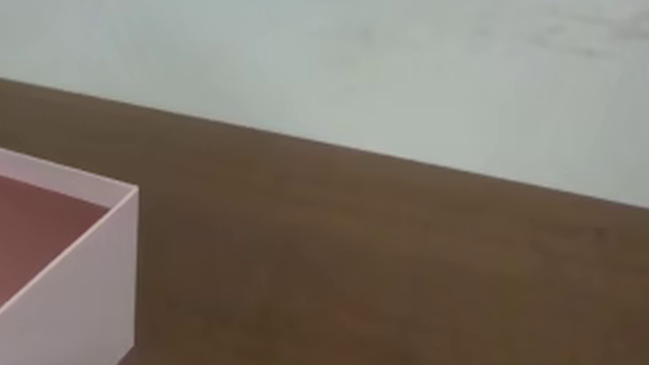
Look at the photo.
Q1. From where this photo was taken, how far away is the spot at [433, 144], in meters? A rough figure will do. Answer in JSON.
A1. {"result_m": 0.63}

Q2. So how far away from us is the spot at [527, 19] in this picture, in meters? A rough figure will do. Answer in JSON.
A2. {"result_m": 0.58}

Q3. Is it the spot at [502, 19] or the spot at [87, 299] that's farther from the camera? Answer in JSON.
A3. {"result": "spot at [502, 19]"}

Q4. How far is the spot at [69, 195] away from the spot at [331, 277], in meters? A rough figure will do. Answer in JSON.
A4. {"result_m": 0.18}

